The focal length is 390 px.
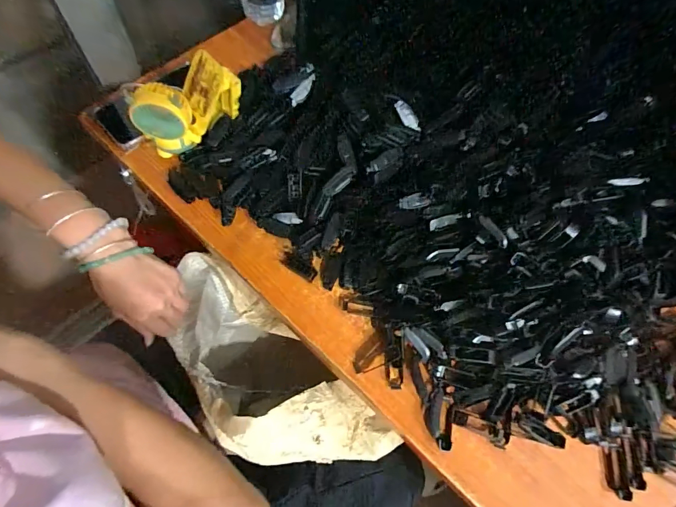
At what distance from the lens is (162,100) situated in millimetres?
448

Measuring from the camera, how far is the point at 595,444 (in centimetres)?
44.3

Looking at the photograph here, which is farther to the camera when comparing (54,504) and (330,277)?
(330,277)

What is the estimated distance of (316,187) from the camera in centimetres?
49.7

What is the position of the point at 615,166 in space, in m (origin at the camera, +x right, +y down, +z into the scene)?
(0.344, -0.108, 0.483)

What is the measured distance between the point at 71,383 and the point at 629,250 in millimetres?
567

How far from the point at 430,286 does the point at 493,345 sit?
9.2 centimetres

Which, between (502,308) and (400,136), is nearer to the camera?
(502,308)

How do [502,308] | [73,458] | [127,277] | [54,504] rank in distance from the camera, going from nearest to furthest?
[54,504] → [73,458] → [127,277] → [502,308]

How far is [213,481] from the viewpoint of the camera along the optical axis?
0.896 feet

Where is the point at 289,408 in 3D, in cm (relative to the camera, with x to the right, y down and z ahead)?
(-5.6, 17.8, 44.5)

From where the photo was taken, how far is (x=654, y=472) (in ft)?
1.428

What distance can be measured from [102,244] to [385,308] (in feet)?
1.009

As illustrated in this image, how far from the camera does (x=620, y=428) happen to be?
44.8cm

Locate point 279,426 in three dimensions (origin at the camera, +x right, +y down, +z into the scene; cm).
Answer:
(-6.5, 19.1, 43.2)

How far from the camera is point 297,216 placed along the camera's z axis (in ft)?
1.653

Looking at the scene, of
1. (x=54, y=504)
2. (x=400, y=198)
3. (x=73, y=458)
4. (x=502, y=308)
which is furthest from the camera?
(x=400, y=198)

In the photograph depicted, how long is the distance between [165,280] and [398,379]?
0.921 feet

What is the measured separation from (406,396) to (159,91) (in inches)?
17.76

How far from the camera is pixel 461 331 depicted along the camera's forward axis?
0.437m

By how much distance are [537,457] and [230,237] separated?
1.476 feet

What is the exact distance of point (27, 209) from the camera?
1.155ft

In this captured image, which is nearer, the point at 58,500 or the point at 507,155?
the point at 58,500
